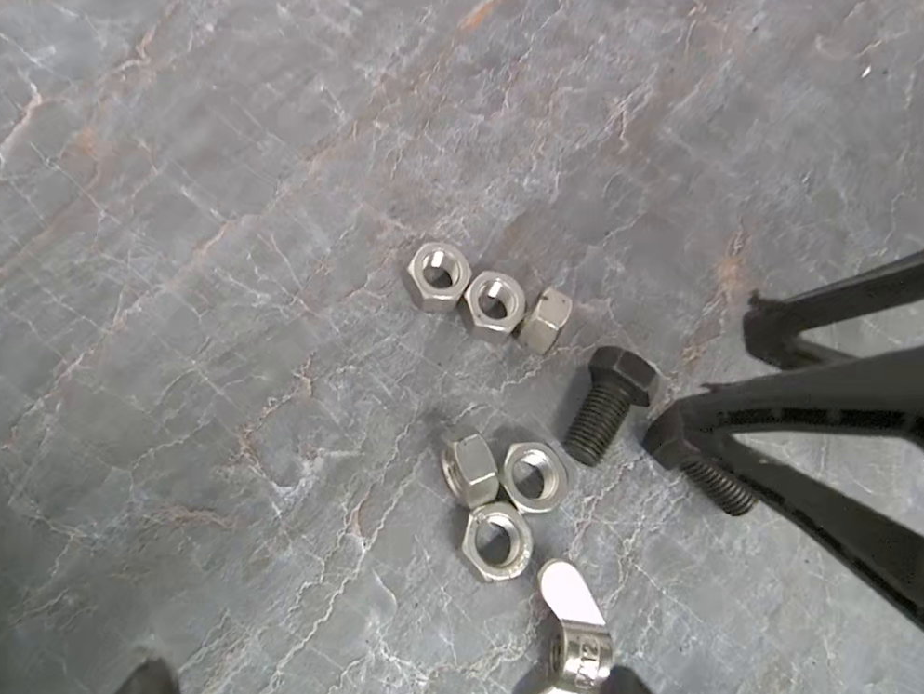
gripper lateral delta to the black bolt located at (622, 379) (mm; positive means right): 87
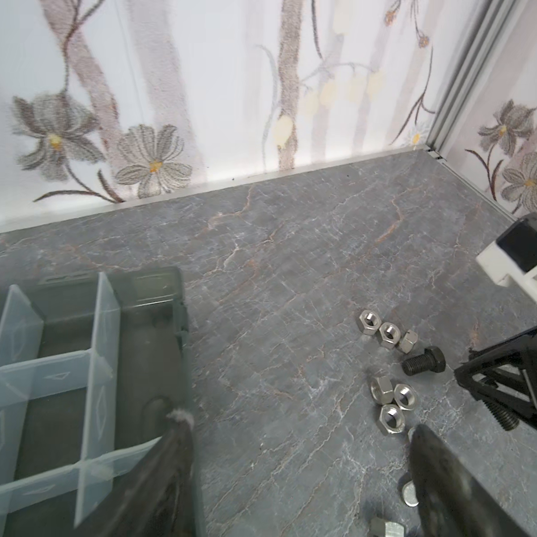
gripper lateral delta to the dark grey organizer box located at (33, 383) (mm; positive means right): -202
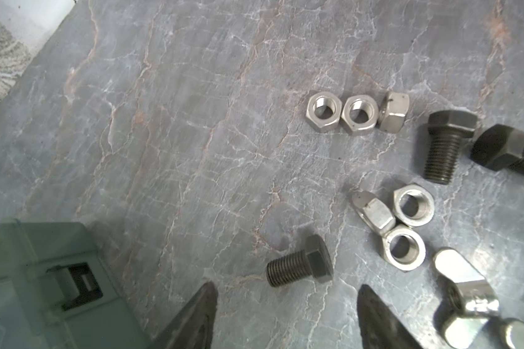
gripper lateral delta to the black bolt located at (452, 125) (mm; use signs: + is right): 95
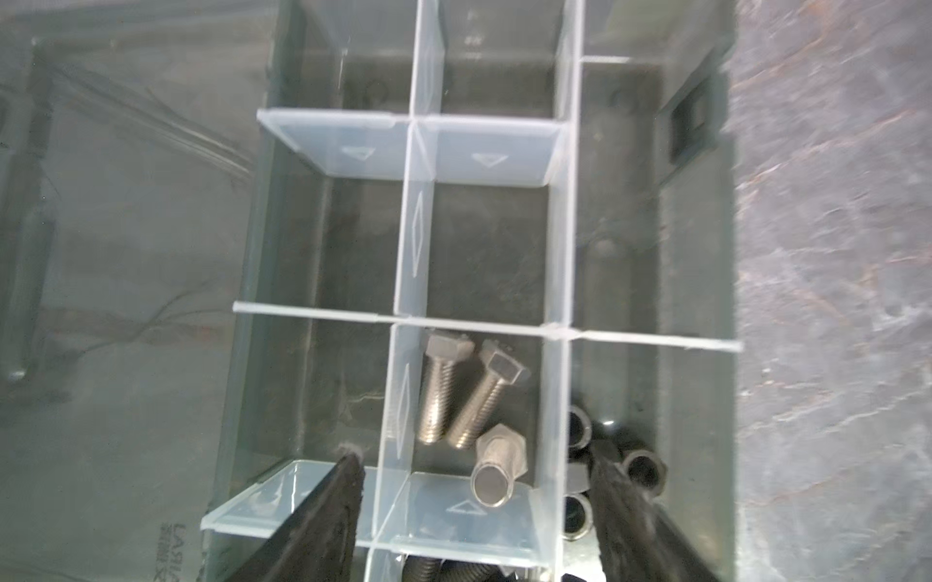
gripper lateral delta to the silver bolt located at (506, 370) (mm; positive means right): 15
